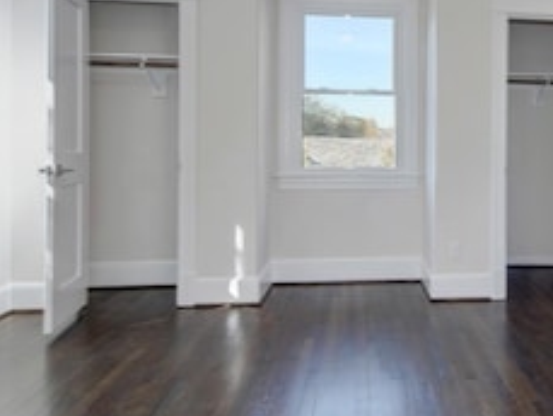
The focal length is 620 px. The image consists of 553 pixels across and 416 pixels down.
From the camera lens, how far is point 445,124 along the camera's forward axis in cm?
415

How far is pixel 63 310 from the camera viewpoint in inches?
162

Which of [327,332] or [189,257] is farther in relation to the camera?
[189,257]

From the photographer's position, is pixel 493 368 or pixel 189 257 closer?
pixel 493 368

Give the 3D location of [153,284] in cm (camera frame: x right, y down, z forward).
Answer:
(-84, 54, 507)

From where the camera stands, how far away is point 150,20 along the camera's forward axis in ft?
15.9

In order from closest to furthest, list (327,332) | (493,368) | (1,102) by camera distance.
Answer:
(493,368)
(327,332)
(1,102)

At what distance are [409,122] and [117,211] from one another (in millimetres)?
2303

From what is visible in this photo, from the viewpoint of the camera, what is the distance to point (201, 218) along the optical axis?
4393mm

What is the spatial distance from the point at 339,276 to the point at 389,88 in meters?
1.54

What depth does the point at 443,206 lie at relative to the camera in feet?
13.9

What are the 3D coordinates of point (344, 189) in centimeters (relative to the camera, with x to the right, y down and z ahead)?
(57, -15, 491)

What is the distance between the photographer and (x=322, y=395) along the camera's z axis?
2845mm

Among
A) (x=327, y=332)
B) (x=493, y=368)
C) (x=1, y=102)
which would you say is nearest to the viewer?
(x=493, y=368)

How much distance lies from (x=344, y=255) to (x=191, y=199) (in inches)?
51.1

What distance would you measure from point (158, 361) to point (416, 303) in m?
1.72

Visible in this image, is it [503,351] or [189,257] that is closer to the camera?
[503,351]

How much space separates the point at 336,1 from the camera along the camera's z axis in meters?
4.76

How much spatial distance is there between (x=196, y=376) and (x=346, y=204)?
2102 mm

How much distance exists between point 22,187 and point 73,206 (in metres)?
0.43

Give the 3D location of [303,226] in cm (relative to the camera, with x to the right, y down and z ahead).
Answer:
(26, 13, 498)

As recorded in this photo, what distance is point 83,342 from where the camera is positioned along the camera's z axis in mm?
3878

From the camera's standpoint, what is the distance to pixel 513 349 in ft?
10.7
